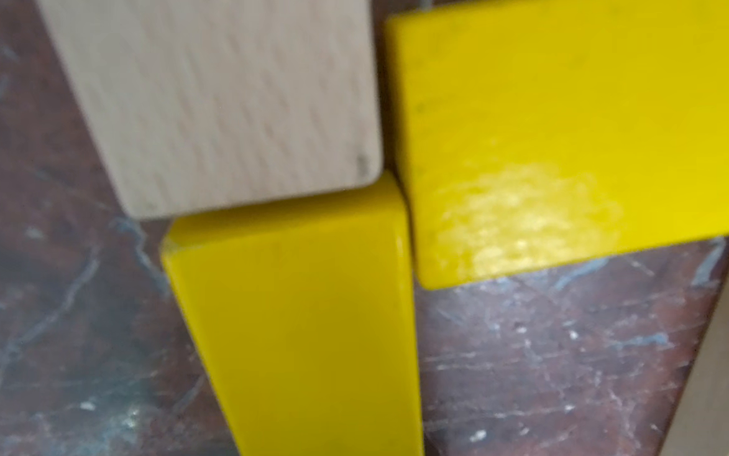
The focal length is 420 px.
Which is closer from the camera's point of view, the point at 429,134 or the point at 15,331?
the point at 429,134

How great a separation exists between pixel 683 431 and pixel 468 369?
0.052 m

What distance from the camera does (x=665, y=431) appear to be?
3.74 inches

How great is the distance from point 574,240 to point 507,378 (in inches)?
1.58

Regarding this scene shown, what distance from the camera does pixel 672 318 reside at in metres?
0.080

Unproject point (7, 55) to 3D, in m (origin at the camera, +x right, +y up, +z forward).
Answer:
(-0.043, 0.019, 0.052)

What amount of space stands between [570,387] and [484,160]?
0.061 meters

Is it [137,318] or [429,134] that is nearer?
[429,134]

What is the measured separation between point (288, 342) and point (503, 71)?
0.130 ft

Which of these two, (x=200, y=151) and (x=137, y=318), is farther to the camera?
(x=137, y=318)

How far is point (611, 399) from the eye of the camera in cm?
8.8

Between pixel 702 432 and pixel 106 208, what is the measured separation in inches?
4.63

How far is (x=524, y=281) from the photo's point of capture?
0.240ft

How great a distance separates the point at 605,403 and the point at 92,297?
102 millimetres

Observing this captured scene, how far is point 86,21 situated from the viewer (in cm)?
3.9

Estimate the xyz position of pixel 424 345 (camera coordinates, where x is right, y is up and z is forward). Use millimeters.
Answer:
(11, -21, 77)

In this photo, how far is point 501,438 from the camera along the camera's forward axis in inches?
3.56

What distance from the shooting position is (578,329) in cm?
7.9

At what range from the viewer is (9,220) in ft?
0.196

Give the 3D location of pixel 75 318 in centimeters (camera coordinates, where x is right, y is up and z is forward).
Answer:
(-4.8, -1.4, 6.7)

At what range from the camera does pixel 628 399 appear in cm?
8.9
